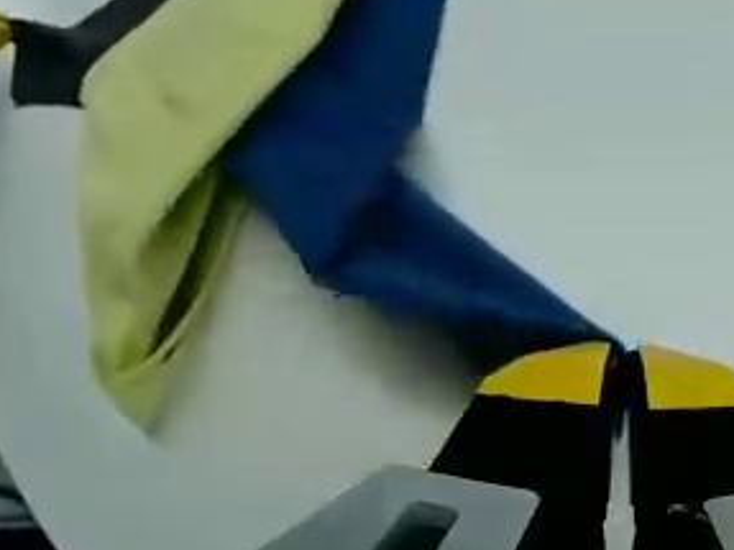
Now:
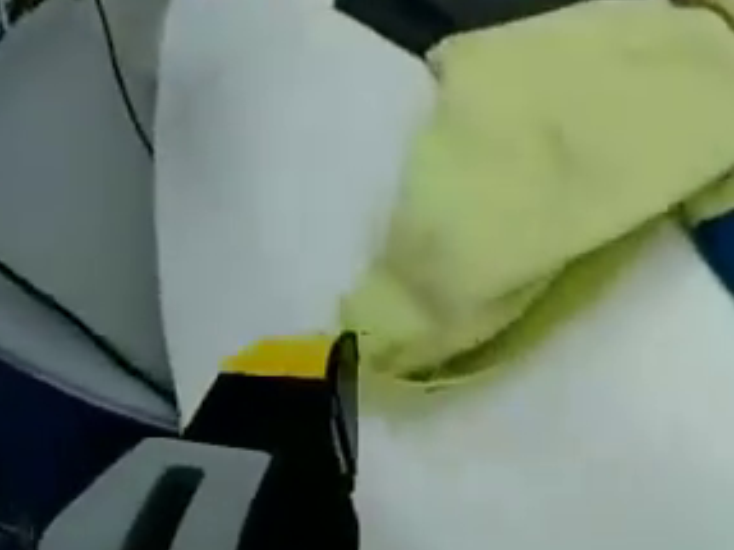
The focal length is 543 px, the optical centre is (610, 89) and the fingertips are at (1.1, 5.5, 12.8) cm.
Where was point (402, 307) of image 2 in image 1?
[114, 308]
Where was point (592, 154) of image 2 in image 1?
[194, 99]
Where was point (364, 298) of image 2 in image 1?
[96, 323]
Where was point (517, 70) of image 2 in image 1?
[137, 65]
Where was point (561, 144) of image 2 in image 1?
[173, 104]
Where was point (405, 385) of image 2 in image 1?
[139, 374]
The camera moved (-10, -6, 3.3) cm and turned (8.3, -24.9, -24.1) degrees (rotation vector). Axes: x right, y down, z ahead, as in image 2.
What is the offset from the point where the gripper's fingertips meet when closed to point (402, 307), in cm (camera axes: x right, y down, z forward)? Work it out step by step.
Same point in image 1: (114, 308)
Lens distortion: too large to triangulate
Depth by eye ≈ 20.6 cm
Right of the camera ≈ -8.9 cm
Down from the camera ≈ 9.3 cm
Offset = (right, down, depth) − fingertips = (-8.9, 9.3, 20.6) − (1.1, 5.5, 12.8) = (-10.0, 3.8, 7.8) cm
Between the fingers? no
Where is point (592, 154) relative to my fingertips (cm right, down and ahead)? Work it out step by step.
Same point in image 1: (194, 99)
Lens distortion: too large to triangulate
Depth by eye ≈ 25.6 cm
Right of the camera = (x − centre x) × depth ÷ focal length = (592 − 610) × 25.6 ÷ 543 = -0.8 cm
Down from the camera = (y − centre y) × depth ÷ focal length = (154 − 89) × 25.6 ÷ 543 = 3.1 cm
Offset = (right, down, depth) − fingertips = (-0.8, 3.1, 25.6) − (1.1, 5.5, 12.8) = (-1.9, -2.4, 12.8) cm
Between the fingers? no
